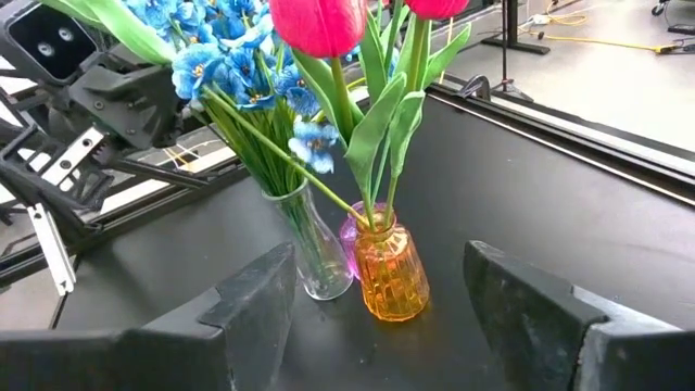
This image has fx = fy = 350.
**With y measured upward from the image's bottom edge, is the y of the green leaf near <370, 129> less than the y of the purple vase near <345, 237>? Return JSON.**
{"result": "no"}

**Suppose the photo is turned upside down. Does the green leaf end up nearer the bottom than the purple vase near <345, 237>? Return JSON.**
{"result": "yes"}

